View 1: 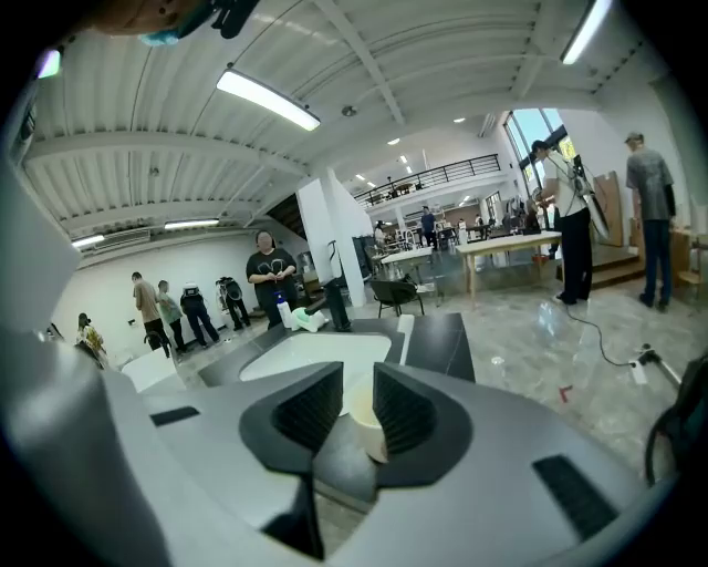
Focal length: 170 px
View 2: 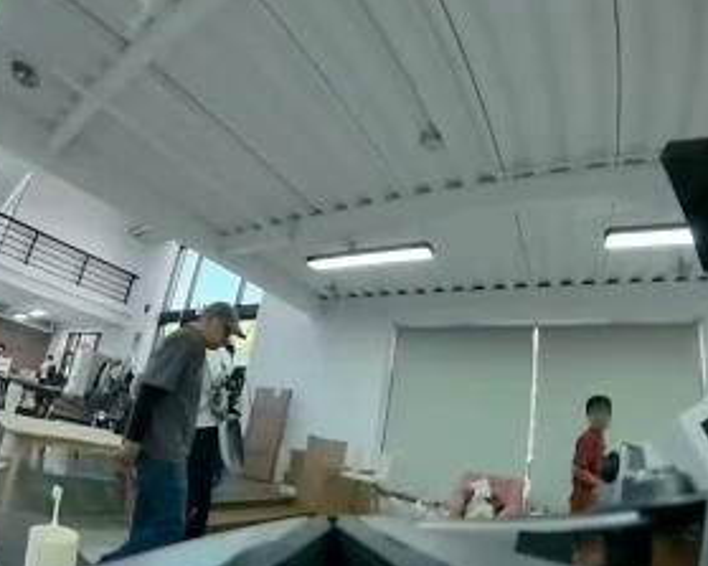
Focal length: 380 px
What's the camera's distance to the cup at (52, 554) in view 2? approx. 0.39 metres
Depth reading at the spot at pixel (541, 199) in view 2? approx. 2.29 metres
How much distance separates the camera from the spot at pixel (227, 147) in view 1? approx. 1.46 metres
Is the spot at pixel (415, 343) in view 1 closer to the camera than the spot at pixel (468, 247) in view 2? yes
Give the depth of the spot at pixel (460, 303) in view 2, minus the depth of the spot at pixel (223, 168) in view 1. 2.39 metres
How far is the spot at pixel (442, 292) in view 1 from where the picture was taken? approx. 2.31 metres
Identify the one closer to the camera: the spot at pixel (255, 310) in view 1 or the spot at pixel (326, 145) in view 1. the spot at pixel (326, 145) in view 1
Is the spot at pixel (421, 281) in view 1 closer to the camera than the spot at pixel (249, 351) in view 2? yes
